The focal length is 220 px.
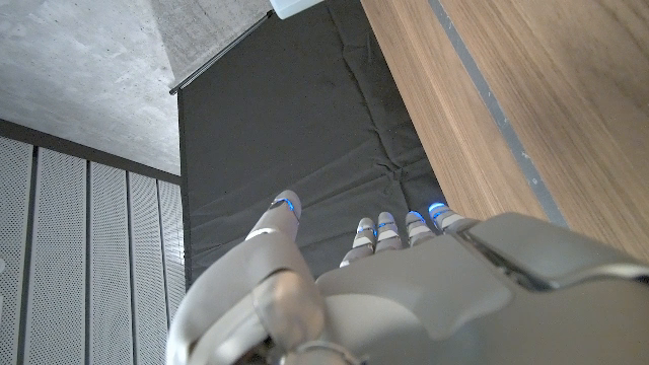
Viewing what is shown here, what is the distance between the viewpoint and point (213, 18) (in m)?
0.882

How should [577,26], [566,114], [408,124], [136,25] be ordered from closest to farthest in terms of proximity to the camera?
1. [577,26]
2. [566,114]
3. [408,124]
4. [136,25]

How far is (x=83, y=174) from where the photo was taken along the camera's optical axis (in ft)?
4.103

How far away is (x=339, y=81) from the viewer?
70.5cm

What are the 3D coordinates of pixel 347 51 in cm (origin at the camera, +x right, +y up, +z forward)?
(6.9, 41.5, 71.2)

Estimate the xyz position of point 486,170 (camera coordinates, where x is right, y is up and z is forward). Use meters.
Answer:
(0.194, 0.026, 0.272)

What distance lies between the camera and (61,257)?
1063 mm

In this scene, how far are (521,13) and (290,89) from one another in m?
0.711

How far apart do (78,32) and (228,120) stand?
22.76 inches

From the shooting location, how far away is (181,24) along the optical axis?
872 mm

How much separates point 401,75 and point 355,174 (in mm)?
252

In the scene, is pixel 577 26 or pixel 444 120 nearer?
pixel 577 26

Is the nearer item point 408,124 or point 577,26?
point 577,26

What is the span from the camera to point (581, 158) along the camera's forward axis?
0.493 ft

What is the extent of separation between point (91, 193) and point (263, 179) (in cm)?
119.8

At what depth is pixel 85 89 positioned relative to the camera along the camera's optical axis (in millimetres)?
1006

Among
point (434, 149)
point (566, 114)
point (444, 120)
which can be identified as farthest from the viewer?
point (434, 149)

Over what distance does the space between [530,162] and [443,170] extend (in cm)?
21.8

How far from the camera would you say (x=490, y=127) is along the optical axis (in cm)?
23.5

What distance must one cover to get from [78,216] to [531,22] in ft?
5.783

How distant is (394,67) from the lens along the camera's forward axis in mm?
498

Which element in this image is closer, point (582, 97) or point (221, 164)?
point (582, 97)

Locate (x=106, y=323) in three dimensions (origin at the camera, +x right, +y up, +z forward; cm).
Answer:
(-110.3, -60.4, 113.4)
